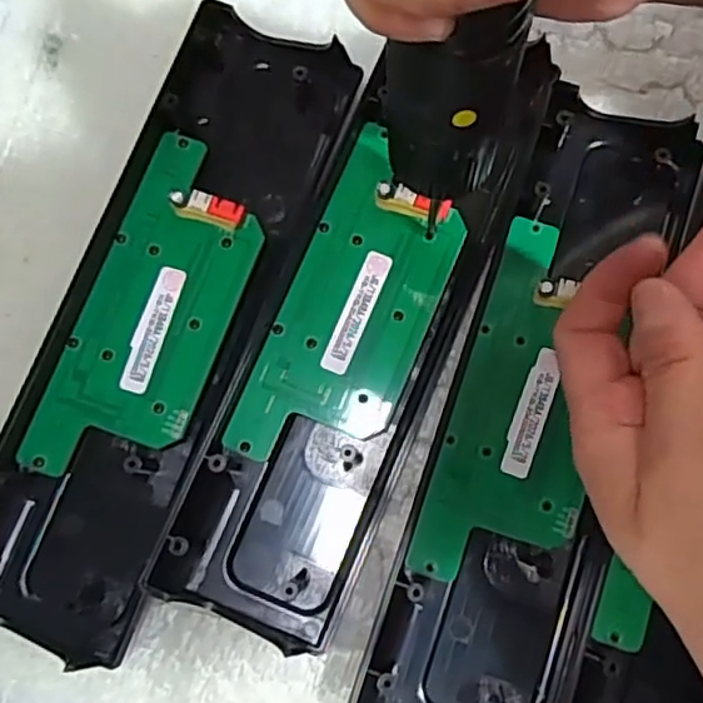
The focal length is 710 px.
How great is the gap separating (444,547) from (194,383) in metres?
0.11

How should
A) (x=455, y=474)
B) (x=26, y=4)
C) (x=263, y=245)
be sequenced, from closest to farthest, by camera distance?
(x=455, y=474) → (x=263, y=245) → (x=26, y=4)

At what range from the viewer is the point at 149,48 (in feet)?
1.02

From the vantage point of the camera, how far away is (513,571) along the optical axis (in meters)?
0.26

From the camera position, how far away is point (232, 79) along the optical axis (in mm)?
301

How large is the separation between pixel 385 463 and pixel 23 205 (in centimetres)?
18.1

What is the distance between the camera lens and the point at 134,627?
268 mm

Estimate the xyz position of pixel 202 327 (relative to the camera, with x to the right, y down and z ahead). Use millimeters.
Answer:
(-56, -9, 276)

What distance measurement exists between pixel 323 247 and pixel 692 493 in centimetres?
16.6

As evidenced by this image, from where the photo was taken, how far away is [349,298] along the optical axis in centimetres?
27.4

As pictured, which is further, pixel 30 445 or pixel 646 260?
pixel 30 445

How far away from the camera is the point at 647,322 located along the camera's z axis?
0.19 meters

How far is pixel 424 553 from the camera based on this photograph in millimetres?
252

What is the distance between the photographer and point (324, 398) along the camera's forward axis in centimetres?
26.8

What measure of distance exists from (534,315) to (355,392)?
0.07 metres

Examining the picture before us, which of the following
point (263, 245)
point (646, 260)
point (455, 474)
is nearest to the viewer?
point (646, 260)

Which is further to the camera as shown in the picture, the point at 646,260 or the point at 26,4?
the point at 26,4

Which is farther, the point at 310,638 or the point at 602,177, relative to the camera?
the point at 602,177

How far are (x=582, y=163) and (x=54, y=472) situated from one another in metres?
0.24

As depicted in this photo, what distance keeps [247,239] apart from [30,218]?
0.303ft

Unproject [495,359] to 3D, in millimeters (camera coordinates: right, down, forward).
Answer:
(55, 3, 264)

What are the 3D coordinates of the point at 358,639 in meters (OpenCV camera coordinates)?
(0.003, 0.106, 0.260)

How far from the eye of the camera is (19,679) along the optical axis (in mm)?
268
